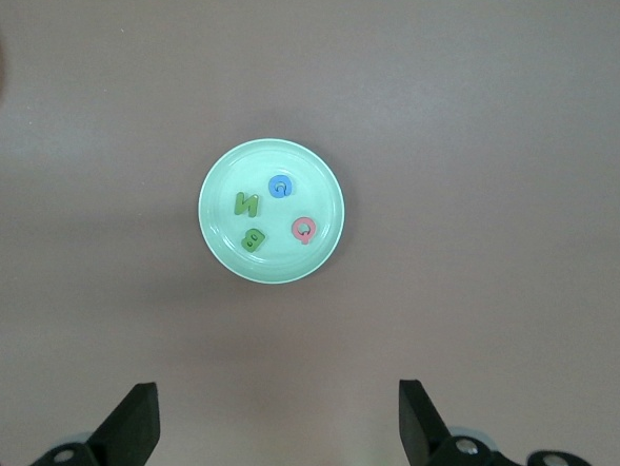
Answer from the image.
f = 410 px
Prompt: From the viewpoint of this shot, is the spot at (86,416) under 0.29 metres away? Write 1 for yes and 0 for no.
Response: 0

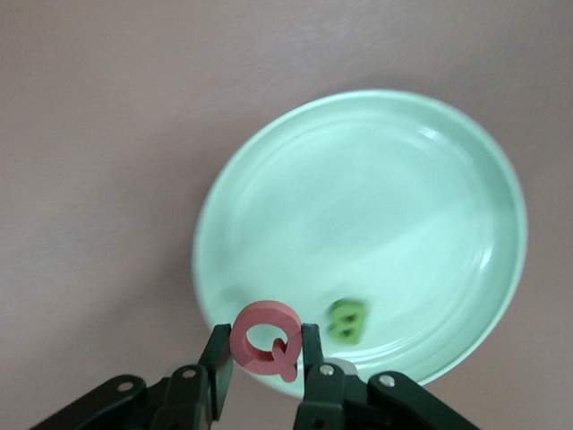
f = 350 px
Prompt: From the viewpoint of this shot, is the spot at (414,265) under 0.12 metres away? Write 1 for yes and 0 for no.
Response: 0

